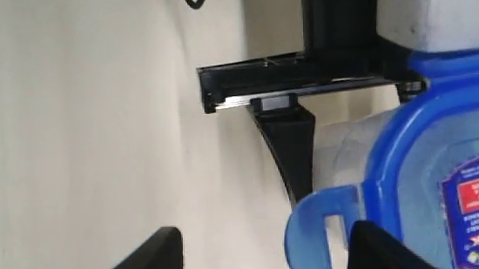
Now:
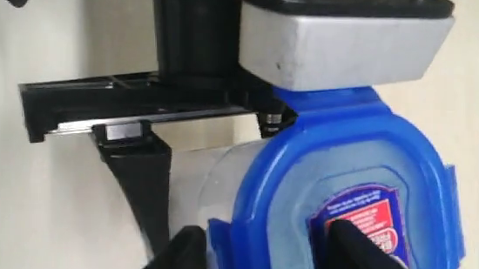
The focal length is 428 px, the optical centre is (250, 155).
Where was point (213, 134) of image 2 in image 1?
[356, 106]
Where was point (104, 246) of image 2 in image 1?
[262, 205]
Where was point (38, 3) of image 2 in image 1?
[210, 2]
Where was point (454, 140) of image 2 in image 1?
out of view
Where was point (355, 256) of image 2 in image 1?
on the gripper
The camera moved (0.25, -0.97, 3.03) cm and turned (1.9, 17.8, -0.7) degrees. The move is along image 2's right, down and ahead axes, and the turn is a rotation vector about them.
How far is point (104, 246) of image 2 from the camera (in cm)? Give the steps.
Match in image 1: (262, 205)
Lens distortion: small
Without the rotation = (262, 205) rotated by (-1.9, -17.8, 0.7) degrees = (125, 221)
Disparity in y = 221 - 246 = -25 px
Pixels from centre = 221 - 155 = 66 px
Depth = (focal length * move down - pixels from centre * move ahead) / disparity = (428 * (-0.97) - 66 * 3.03) / (-25) = (-415.16 - 199.98) / (-25) = -615.14 / (-25) = 24.6 cm
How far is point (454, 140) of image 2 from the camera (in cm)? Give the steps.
Match in image 1: out of view, so can't triangulate
Estimated depth ≈ 38.6 cm
